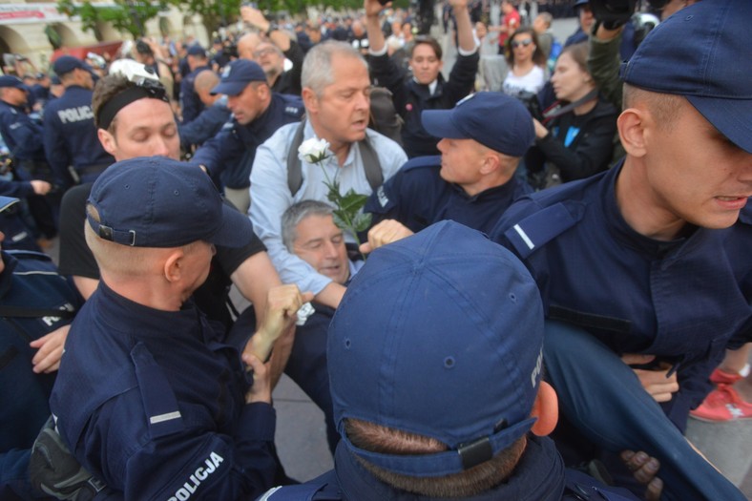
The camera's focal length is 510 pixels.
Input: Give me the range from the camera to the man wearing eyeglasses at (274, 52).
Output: 78.0 inches
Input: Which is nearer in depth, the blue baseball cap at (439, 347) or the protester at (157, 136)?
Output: the blue baseball cap
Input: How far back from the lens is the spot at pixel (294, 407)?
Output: 52.1 inches
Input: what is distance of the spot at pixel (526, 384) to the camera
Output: 17.7 inches
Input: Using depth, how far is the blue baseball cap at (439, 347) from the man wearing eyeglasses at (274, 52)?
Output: 72.0 inches
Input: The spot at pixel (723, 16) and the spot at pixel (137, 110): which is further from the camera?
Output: the spot at pixel (137, 110)
